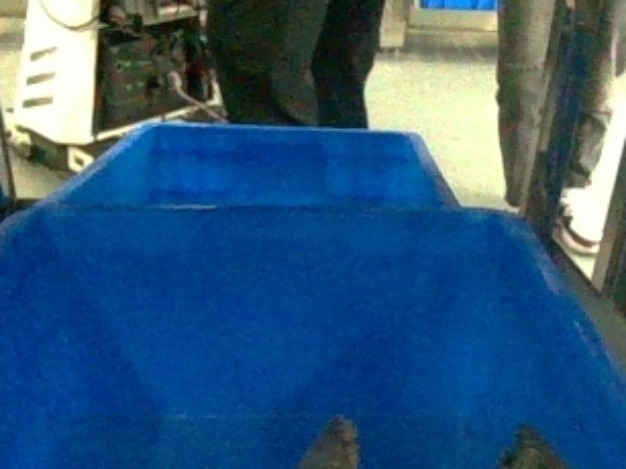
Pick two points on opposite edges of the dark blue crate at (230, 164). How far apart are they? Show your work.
Real size ≈ 33.3 cm
Opposite edges: (97, 163), (435, 166)
Apparent size = √((435 − 97)² + (166 − 163)²) = 338 px
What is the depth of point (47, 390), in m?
0.52
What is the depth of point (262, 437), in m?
0.57
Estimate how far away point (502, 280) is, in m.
0.53
